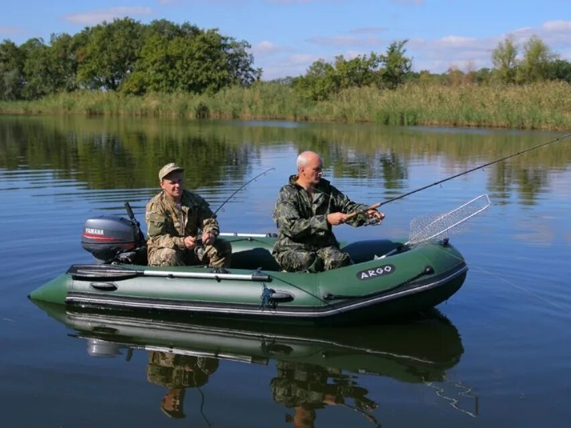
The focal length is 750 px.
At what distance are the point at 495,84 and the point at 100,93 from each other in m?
26.6

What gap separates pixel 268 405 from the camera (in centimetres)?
447

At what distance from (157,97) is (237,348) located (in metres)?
39.5

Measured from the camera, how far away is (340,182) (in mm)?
14034

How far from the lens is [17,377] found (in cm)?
484

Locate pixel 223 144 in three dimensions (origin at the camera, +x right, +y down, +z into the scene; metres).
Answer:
(-1.90, -2.13, 22.75)

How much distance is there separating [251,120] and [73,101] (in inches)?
561

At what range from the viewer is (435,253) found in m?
5.87

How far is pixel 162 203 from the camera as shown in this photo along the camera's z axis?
6.28 meters

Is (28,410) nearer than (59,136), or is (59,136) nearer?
(28,410)

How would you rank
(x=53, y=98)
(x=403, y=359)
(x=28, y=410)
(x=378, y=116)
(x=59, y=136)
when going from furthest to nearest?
(x=53, y=98) > (x=378, y=116) > (x=59, y=136) > (x=403, y=359) > (x=28, y=410)

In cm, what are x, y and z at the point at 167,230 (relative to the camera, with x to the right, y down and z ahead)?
(-100, 14, 635)

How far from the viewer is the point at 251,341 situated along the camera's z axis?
18.7 feet

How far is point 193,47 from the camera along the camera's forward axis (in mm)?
50849

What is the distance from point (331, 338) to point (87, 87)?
56.3m

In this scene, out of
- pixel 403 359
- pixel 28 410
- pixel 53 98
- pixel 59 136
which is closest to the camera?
pixel 28 410

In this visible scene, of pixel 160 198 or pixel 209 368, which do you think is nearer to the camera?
pixel 209 368

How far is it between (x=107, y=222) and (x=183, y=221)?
2.12 feet

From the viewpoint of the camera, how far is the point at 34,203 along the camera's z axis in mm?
11277

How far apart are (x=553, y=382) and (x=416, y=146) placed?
17.4 meters

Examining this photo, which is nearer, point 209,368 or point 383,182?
point 209,368

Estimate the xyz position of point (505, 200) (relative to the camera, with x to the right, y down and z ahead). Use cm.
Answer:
(350, -22, 1191)

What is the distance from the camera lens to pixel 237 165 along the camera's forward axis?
1685cm
